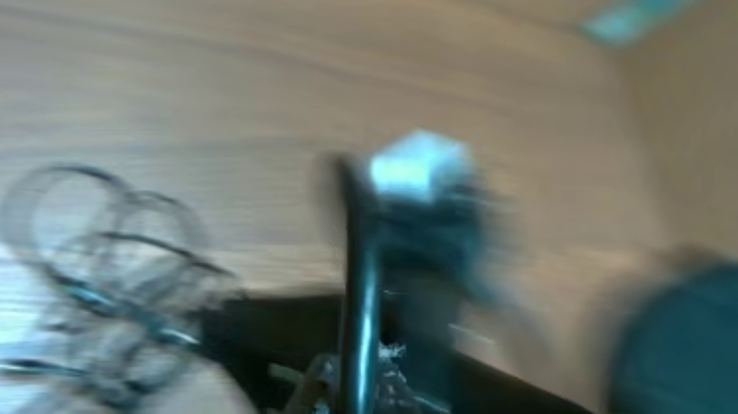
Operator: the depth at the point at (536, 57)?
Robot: Around 95.4 centimetres.
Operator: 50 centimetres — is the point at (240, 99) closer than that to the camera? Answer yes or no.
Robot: No.
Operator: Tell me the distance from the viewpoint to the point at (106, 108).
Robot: Around 54.9 centimetres.
